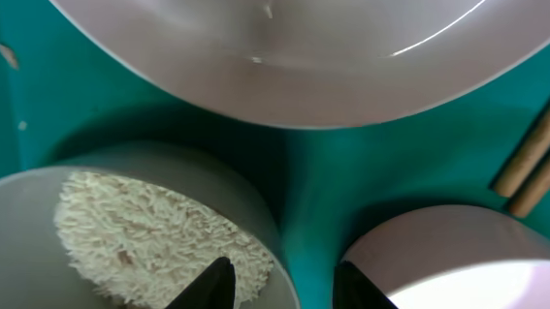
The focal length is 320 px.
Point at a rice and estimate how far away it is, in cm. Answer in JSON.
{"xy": [145, 237], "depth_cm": 13.8}
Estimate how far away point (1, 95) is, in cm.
12.2
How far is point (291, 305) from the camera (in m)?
0.120
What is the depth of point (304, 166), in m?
0.135
